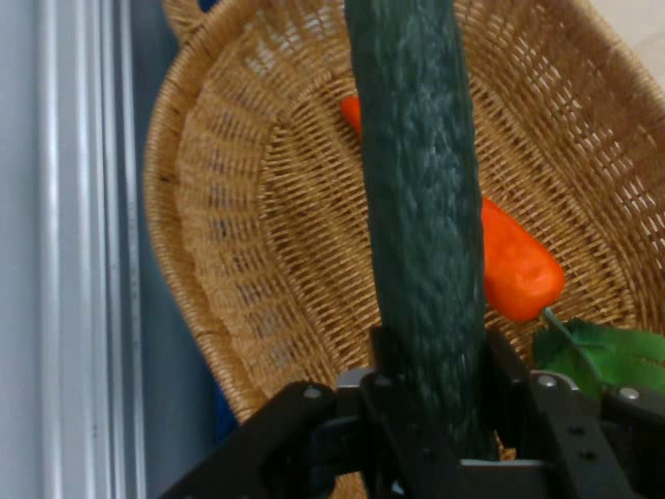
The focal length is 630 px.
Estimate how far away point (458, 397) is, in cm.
15.5
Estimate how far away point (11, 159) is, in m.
0.455
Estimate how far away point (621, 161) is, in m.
0.344
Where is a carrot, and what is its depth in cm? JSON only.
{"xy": [525, 280], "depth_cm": 33.4}
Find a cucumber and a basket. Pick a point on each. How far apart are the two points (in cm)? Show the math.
Cucumber: at (407, 51), depth ~ 14.9 cm
Basket: at (255, 192), depth ~ 40.6 cm
Offset across the image ~ 6.9 cm
Depth offset = 40.6 - 14.9 = 25.7 cm
Distance = sqrt(offset across the image**2 + depth offset**2) = sqrt(6.9**2 + 25.7**2) = 26.6 cm
